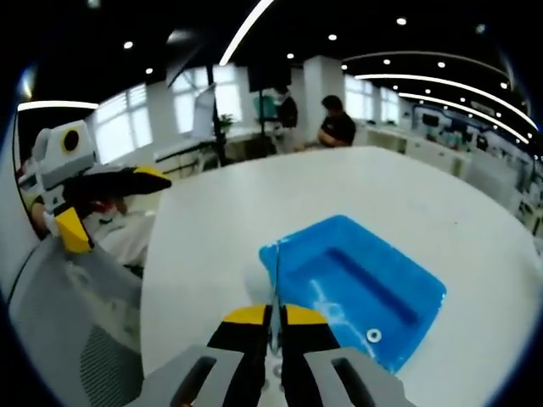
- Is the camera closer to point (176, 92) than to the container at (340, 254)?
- nope
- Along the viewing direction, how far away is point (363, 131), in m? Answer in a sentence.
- Seen from the camera, point (363, 131) lies at a depth of 2.357 m.
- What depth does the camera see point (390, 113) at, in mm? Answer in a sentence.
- The distance from the camera to point (390, 113) is 4052 mm.
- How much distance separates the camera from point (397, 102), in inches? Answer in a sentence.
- From where the picture was taken, point (397, 102) is about 152.4 in away.
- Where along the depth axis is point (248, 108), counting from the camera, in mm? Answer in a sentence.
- The z-distance from the camera to point (248, 108) is 3197 mm.
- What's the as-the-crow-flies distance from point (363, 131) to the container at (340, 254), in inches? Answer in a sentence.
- The distance from point (363, 131) to the container at (340, 254) is 113.2 in.
